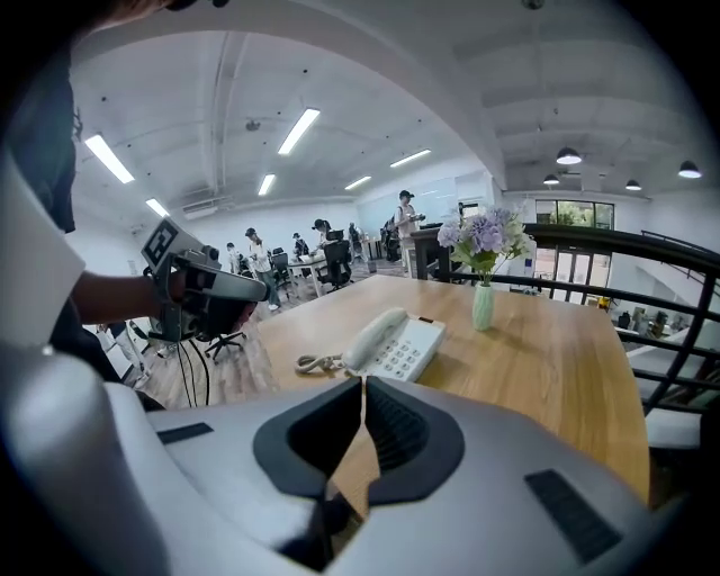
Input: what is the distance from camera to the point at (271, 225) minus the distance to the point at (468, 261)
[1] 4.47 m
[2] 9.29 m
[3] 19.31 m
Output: [1] 4.47 m
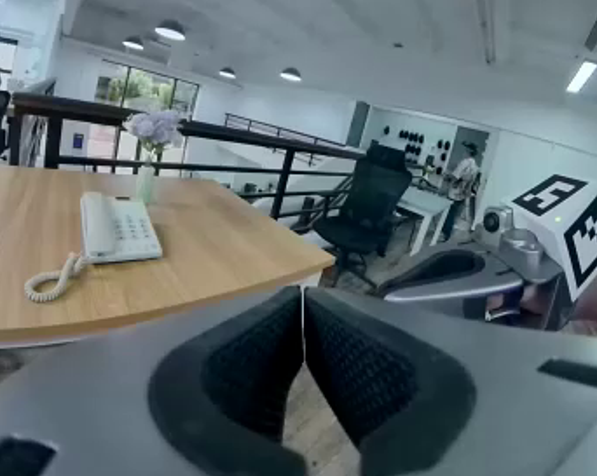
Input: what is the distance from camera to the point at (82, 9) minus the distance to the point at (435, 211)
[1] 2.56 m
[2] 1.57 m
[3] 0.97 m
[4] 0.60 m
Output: [3] 0.97 m
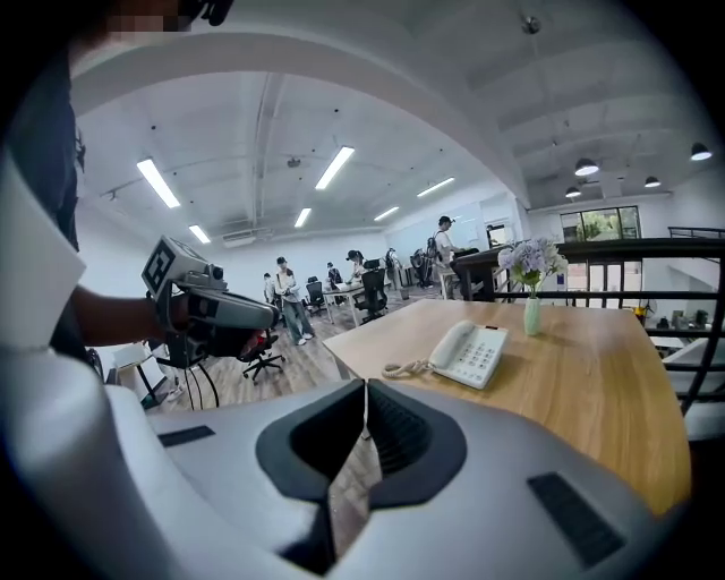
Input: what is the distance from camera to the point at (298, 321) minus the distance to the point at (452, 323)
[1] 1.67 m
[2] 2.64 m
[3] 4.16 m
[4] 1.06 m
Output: [2] 2.64 m
